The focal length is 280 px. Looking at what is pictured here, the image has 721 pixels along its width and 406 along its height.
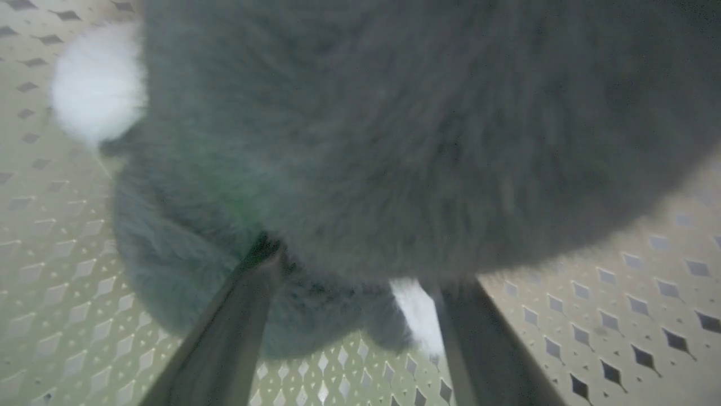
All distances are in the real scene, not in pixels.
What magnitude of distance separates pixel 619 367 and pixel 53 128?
259 millimetres

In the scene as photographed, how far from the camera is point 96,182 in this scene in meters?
0.138

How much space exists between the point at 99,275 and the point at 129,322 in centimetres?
2.7

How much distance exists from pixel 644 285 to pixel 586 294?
0.83 inches

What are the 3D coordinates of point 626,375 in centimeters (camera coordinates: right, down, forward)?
(9.9, 6.6, 9.5)

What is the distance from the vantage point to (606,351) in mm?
103

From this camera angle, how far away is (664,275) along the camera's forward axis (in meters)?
0.102

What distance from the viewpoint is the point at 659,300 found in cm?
10.0

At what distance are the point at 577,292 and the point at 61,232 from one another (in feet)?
0.775

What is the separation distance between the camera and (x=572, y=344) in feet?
0.369

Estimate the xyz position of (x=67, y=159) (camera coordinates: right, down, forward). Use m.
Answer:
(-0.139, -0.017, 0.127)

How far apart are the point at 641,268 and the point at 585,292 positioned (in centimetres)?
2.4

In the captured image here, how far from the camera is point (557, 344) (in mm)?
116

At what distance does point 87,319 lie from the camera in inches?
4.73

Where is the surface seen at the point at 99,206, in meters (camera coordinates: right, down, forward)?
(-0.132, 0.005, 0.138)

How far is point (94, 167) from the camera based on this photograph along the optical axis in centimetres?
13.8

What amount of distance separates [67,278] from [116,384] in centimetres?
5.3

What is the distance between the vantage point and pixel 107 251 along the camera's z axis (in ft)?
0.448
